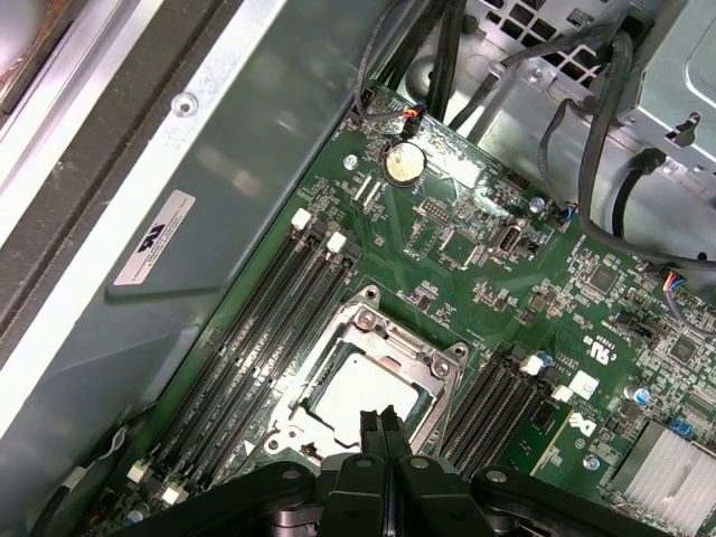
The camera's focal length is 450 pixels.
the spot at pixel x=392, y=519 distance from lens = 11.2 cm.
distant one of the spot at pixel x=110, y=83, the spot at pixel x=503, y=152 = The spot at pixel x=503, y=152.
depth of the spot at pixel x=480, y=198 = 23.4 cm.
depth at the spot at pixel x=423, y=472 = 10.8 cm.
